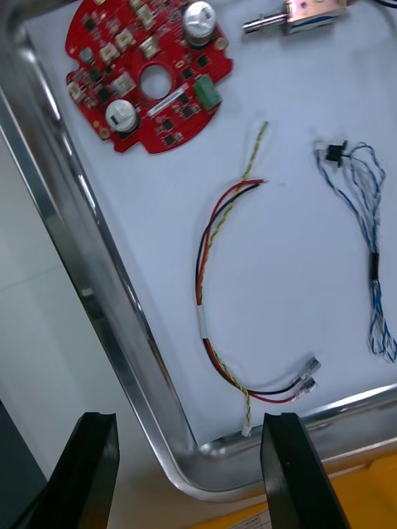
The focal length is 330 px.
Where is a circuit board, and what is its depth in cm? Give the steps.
Location: (112, 50)
Opposite edges: (67, 76), (224, 76)
Span in the image = 224 − 67 = 157 px
Real span ≈ 9.0 cm
Distance = focal length × real span ÷ span in the image = 330 × 9.0 ÷ 157 = 18.9 cm
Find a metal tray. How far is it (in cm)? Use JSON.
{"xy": [31, 118], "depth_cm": 18.3}
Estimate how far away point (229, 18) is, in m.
0.184
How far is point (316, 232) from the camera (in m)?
0.208
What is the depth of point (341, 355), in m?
0.224
